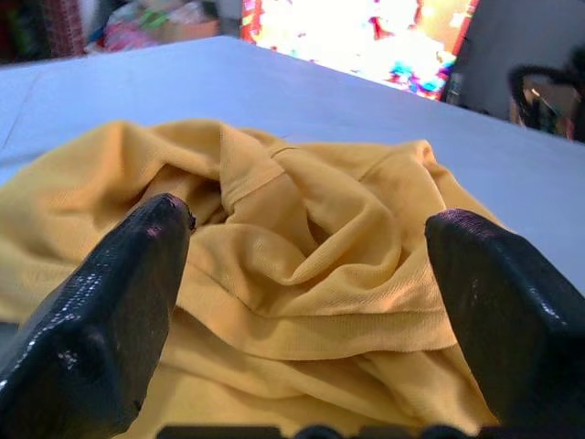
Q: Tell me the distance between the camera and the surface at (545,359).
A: 6.1 cm
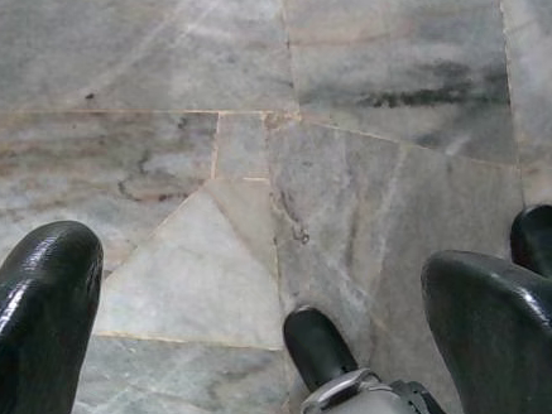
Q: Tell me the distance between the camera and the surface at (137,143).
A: 69.0 cm
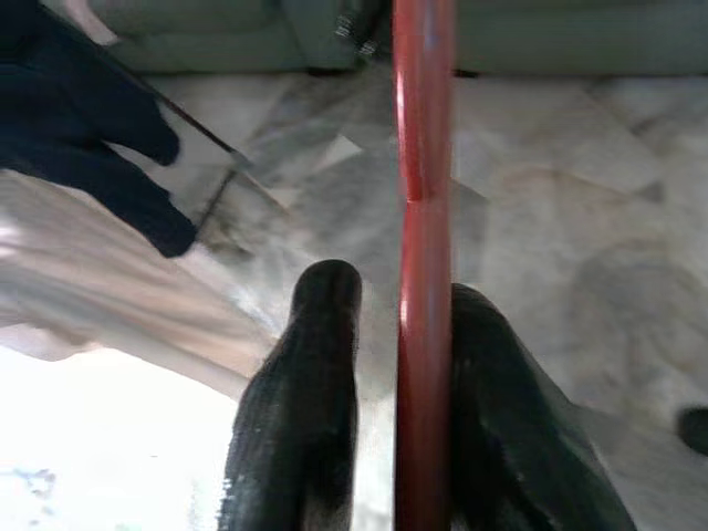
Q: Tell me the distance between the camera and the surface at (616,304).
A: 80.2 cm
